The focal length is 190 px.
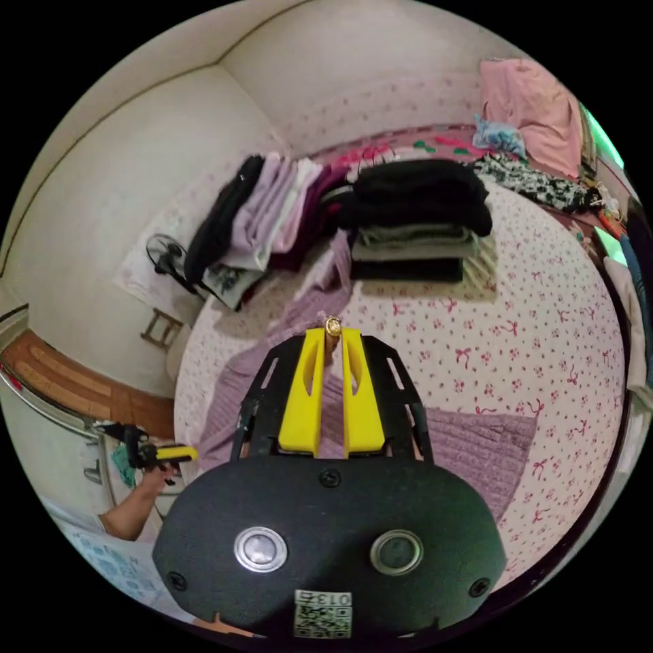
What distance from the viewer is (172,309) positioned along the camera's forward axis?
1.302 m

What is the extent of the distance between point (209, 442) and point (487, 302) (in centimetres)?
60.3

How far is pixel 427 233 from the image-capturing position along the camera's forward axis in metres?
0.238

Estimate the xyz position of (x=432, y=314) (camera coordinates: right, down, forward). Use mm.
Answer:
(162, -27, 268)

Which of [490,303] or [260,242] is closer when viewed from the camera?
[490,303]

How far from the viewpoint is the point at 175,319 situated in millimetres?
1351

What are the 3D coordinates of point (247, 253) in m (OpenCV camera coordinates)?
(-0.165, -0.159, 0.349)

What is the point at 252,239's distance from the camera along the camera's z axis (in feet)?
1.078

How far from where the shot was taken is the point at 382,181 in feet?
0.716

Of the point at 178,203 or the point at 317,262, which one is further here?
the point at 178,203

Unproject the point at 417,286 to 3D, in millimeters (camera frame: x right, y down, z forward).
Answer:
(153, -79, 300)

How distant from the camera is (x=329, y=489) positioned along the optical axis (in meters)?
0.041

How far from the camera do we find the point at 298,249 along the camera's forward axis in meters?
0.411

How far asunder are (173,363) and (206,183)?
5.224 feet

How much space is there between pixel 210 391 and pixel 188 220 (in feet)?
5.307

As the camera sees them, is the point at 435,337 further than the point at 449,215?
Yes

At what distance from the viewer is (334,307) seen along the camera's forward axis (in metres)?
0.355

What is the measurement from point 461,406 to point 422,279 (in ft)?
0.678

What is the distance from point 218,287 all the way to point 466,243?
0.578m

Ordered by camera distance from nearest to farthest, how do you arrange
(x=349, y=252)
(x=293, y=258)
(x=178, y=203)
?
(x=349, y=252) < (x=293, y=258) < (x=178, y=203)

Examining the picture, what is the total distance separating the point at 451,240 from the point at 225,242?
1.254ft

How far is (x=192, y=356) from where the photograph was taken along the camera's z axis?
55.5cm

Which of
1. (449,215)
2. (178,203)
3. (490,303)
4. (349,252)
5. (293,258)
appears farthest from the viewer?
(178,203)
